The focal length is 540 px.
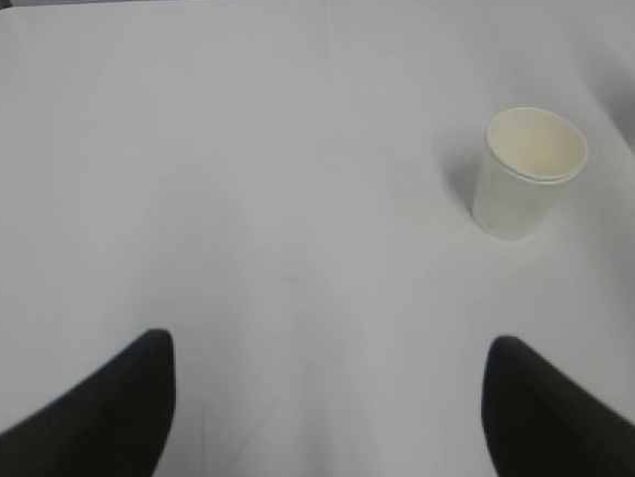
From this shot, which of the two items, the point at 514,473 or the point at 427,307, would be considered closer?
the point at 514,473

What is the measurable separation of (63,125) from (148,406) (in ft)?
1.588

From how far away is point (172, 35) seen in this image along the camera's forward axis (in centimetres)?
61.2

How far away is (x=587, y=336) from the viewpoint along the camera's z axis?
0.372 m

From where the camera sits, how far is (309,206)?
1.475ft

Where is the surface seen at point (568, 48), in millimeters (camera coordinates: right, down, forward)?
(276, -208, 584)

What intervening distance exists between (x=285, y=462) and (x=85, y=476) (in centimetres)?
26.5

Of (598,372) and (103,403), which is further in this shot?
(598,372)

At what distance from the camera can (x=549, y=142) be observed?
38.8cm

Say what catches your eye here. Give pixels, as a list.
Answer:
- cup (525, 172)

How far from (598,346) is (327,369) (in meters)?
0.184

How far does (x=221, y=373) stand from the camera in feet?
1.184

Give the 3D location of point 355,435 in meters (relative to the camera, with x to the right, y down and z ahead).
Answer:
(0.023, 0.120, 0.335)

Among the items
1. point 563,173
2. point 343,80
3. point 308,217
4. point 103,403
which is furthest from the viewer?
point 343,80

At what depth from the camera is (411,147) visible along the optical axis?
491mm

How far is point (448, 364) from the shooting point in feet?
1.186

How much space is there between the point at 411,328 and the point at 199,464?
16.1cm

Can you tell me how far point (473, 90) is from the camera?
54.2 cm
